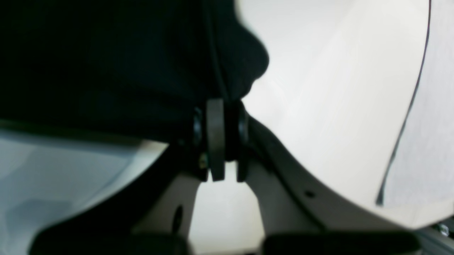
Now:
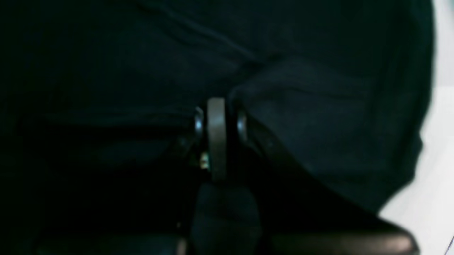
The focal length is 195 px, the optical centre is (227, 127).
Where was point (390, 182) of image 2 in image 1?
[249, 60]
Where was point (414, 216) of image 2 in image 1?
[301, 107]
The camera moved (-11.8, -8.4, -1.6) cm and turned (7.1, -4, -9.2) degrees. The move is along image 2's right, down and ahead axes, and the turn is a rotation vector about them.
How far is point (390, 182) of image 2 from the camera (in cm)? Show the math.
In image 1: (249, 60)
Lens distortion: small
Corrected for the turn = (249, 60) rotated by (-7.1, 4, 9.2) degrees = (270, 91)
Parallax in x = 270 − 390 = -120 px
Pixels from centre = 270 − 227 = 43 px
Depth = (focal length × move right − pixels from centre × move ahead) / parallax = (195 × (-11.8) − 43 × (-1.6)) / (-120) = (-2301 − (-68.8)) / (-120) = -2232.2 / (-120) = 18.6 cm
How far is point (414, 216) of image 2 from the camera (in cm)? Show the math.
In image 1: (301, 107)
Lens distortion: small
Corrected for the turn = (301, 107) rotated by (-7.1, 4, 9.2) degrees = (317, 144)
Parallax in x = 317 − 414 = -97 px
Pixels from centre = 317 − 227 = 90 px
Depth = (focal length × move right − pixels from centre × move ahead) / parallax = (195 × (-11.8) − 90 × (-1.6)) / (-97) = (-2301 − (-144)) / (-97) = -2157 / (-97) = 22.2 cm
